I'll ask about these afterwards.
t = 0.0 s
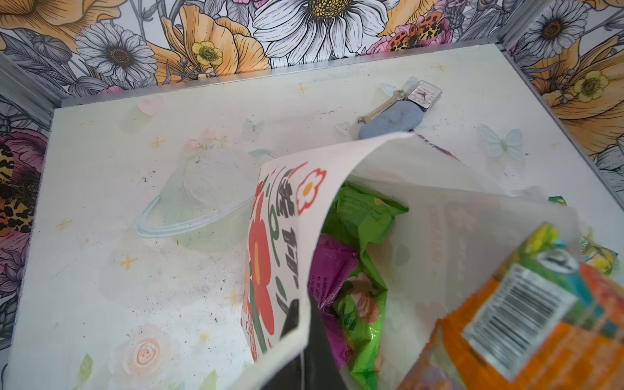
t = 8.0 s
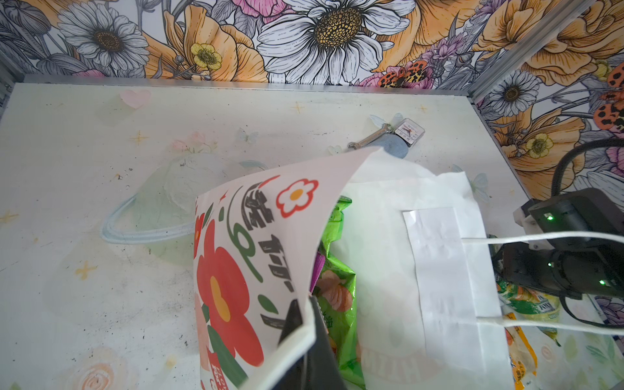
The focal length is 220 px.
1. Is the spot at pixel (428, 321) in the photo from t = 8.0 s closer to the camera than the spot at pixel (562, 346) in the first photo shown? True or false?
false
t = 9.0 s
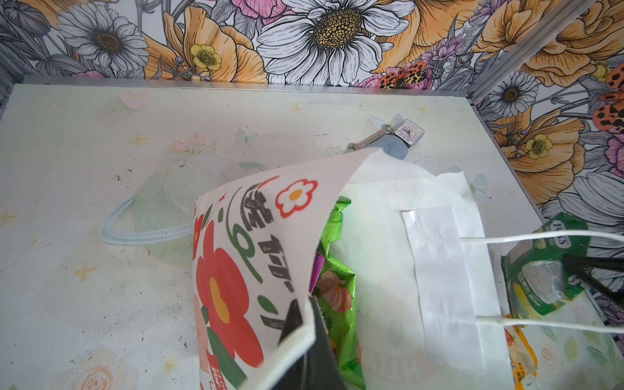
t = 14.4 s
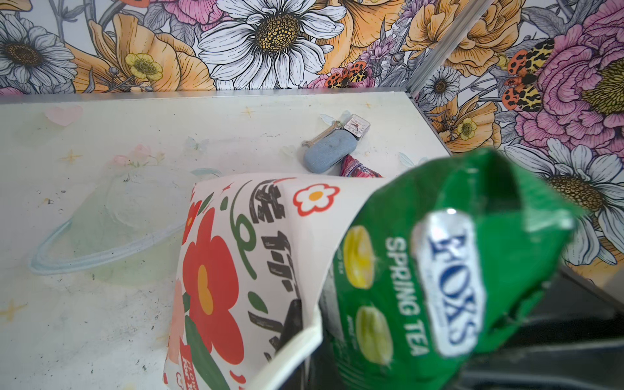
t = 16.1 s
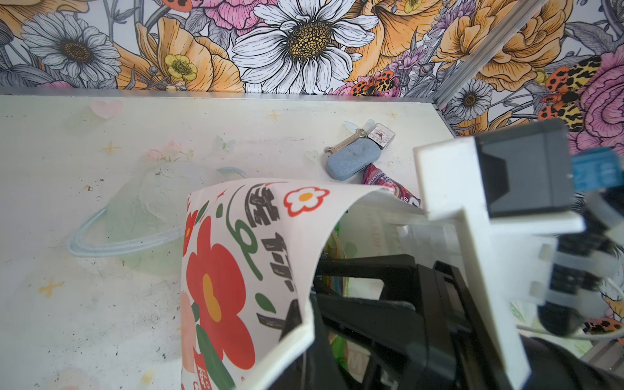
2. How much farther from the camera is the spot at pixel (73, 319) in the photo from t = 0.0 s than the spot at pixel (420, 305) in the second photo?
11.5cm
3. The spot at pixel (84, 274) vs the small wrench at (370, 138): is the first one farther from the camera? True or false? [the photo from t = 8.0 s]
false
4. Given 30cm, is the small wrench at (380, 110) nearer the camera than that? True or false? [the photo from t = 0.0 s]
false
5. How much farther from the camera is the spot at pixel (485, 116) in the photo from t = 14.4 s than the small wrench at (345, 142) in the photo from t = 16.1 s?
10.5cm
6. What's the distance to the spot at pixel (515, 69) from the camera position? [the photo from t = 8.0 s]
65.6cm
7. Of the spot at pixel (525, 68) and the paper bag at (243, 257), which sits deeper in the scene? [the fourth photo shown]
the spot at pixel (525, 68)
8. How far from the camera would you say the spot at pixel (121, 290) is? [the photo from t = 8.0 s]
31.2cm
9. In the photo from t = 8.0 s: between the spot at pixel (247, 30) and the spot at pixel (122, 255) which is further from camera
the spot at pixel (247, 30)
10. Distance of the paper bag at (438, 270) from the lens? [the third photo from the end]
21.7cm
